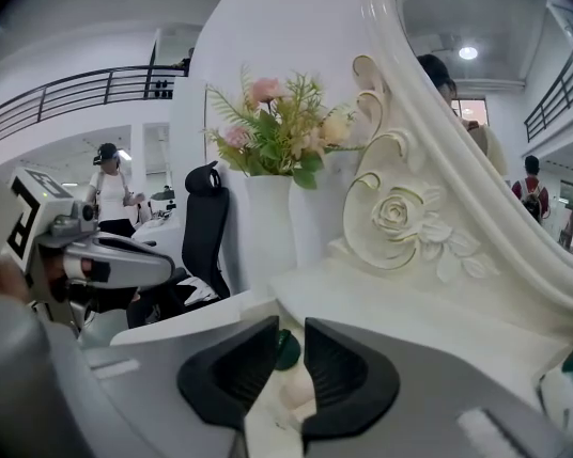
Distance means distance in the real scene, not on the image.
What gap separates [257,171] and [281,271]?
0.165 metres

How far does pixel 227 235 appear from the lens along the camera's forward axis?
0.845 metres

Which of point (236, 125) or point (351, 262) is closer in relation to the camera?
point (236, 125)

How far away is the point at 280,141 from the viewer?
18.1cm

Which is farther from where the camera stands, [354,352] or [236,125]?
[236,125]

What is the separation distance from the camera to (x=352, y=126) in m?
0.221

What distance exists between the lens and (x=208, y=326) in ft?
0.781

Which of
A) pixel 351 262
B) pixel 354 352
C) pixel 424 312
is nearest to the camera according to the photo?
pixel 354 352

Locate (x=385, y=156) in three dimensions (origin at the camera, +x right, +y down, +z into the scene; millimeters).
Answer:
(126, -95, 179)

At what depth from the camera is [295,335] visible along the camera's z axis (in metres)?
0.206

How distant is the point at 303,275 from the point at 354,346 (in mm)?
175

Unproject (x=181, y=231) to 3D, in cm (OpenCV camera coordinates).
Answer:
(-78.7, 0.8, 108.7)

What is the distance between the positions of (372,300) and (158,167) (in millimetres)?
4009

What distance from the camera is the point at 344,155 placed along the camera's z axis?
0.263 meters

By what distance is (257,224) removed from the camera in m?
0.254

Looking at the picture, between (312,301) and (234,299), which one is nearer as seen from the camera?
(312,301)

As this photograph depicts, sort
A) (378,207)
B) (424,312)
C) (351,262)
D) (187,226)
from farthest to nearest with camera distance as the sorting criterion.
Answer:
(187,226) > (351,262) > (378,207) > (424,312)

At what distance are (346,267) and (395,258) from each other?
0.264 feet

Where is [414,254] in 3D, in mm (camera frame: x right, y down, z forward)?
(158, 30, 166)

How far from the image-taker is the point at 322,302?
0.570 feet

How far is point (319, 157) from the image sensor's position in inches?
7.34

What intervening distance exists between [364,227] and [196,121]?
4.458ft

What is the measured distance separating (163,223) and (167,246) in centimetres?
31.2
